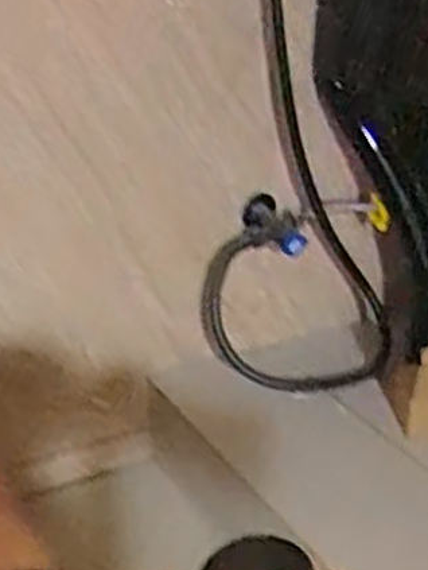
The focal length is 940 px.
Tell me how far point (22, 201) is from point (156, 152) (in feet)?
0.493

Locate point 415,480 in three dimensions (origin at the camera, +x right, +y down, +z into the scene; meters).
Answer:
(0.216, 0.209, 1.006)

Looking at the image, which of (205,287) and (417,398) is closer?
(417,398)

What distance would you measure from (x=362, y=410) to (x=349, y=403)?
18mm

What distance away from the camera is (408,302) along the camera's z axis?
112.4cm

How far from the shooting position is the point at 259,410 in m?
1.079

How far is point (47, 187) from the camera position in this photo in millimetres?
973

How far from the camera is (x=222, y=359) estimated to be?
110.2cm

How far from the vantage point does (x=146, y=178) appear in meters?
1.007

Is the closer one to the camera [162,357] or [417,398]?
[417,398]

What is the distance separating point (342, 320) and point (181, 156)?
30.9 centimetres

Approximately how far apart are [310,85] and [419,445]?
439mm

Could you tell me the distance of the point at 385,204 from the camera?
3.569 feet

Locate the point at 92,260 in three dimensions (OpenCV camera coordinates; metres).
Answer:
(-0.132, -0.027, 1.024)

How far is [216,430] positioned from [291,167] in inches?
12.36

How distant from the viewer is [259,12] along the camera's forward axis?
98.6 cm

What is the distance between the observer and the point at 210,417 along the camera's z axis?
1.086 m

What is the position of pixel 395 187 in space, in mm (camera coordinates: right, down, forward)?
(208, -111, 1065)

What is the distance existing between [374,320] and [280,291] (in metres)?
0.123

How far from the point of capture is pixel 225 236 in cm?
107.7

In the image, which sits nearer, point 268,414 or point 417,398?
point 417,398
